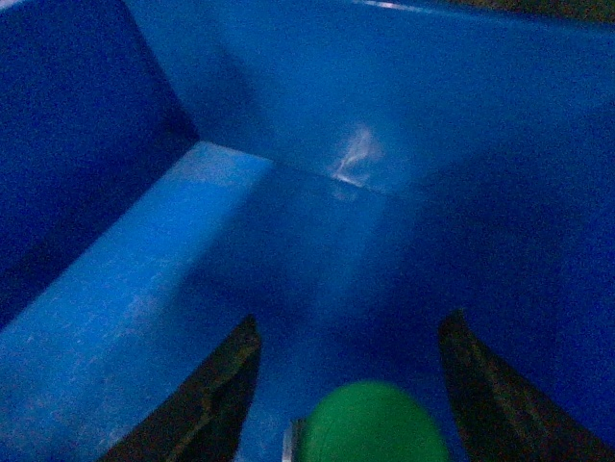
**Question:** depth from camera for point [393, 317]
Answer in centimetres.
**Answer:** About 28.7cm

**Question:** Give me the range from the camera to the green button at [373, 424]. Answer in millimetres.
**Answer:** About 89mm

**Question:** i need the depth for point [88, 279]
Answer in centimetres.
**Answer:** About 32.2cm

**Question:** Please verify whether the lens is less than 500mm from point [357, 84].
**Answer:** Yes

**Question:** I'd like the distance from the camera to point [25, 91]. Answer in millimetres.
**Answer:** About 301mm

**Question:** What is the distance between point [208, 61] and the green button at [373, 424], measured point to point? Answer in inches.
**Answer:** About 13.7in

